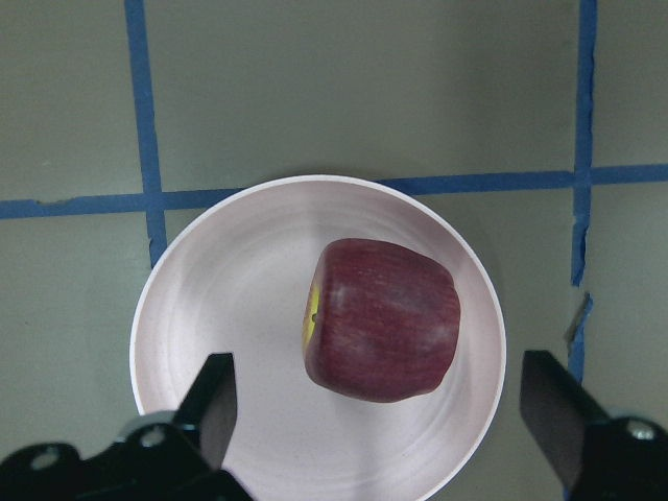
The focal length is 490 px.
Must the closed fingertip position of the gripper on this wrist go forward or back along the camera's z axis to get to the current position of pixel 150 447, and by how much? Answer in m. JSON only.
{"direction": "back", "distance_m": 0.064}

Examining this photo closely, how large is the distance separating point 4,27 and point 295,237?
0.184 metres

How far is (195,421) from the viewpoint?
10.9cm

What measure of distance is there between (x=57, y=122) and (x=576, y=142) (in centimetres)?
28.1

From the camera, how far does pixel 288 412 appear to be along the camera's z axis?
0.929 feet

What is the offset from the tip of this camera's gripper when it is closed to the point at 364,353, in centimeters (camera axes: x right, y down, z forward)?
(-0.2, 0.4, 4.1)

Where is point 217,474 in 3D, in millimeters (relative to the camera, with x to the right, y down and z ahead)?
(-21, 37, 80)

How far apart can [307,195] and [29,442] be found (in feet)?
0.723

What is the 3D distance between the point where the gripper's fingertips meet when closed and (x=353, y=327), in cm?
4.1

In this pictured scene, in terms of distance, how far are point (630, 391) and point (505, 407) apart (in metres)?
0.078

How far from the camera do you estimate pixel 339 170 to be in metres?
0.268

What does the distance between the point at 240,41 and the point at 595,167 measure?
0.206 m

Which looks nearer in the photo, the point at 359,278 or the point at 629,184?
the point at 359,278

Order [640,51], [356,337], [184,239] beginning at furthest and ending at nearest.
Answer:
1. [640,51]
2. [184,239]
3. [356,337]

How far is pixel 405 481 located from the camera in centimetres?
27.7

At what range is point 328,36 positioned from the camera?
25.6 centimetres

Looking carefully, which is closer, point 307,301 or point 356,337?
point 356,337

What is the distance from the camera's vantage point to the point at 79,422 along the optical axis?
0.285 meters

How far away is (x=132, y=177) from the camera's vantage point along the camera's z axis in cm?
26.4

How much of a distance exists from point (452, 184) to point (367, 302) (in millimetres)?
104

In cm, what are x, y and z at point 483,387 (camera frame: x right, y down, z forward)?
(7.7, 7.6, 26.8)

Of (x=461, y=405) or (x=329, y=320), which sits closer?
(x=329, y=320)

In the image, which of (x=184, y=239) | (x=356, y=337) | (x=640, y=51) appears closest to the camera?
(x=356, y=337)

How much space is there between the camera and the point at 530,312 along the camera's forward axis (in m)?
0.286

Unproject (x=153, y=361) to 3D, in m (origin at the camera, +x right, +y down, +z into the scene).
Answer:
(-0.101, 0.061, 0.261)

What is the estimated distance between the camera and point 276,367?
27.9cm

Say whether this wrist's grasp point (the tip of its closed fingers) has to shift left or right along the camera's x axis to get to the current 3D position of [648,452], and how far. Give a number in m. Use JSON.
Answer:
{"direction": "right", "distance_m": 0.047}
